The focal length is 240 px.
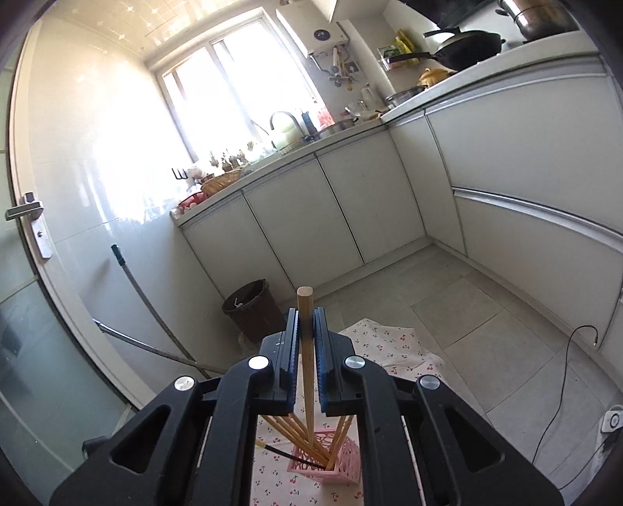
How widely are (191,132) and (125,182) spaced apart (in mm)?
1031

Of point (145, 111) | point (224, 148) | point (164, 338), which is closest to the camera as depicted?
point (164, 338)

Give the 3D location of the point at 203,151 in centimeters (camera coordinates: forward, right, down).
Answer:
(165.4, -83.1, -84.0)

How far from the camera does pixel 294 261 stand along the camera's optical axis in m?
1.264

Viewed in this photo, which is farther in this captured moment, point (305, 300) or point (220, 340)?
point (220, 340)

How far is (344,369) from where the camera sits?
7.5 centimetres

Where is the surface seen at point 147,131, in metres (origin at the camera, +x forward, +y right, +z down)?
(1.109, -1.009, -0.795)

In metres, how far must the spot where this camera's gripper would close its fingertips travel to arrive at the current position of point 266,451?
0.440

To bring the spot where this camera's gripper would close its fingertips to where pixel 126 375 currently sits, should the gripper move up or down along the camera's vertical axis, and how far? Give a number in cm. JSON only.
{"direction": "down", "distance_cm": 25.1}

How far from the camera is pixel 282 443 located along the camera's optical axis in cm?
37.5

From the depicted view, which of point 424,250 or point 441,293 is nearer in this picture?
point 441,293

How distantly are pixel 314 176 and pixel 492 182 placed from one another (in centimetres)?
80.5

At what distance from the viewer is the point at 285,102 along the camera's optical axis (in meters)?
1.504

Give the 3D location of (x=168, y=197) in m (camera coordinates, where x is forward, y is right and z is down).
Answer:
(1.153, -0.779, -0.333)

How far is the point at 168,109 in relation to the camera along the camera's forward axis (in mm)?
1491

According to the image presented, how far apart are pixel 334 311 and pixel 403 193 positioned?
72.1cm

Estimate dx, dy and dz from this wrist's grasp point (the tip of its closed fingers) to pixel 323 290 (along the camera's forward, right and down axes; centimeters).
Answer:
(121.1, 8.9, 15.0)

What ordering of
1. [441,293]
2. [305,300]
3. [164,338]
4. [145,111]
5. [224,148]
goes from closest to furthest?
1. [305,300]
2. [164,338]
3. [441,293]
4. [145,111]
5. [224,148]

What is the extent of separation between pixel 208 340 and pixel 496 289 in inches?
49.95

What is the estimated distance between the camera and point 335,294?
134.5 cm

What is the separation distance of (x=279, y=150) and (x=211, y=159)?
52.7 cm

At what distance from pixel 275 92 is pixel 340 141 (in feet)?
2.912

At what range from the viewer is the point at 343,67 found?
1314mm

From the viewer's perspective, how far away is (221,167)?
160.3cm

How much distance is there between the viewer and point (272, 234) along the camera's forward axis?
3.960ft

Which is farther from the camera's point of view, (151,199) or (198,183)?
(198,183)

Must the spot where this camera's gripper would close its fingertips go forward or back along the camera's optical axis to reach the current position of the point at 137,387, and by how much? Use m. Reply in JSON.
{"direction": "forward", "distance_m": 0.289}
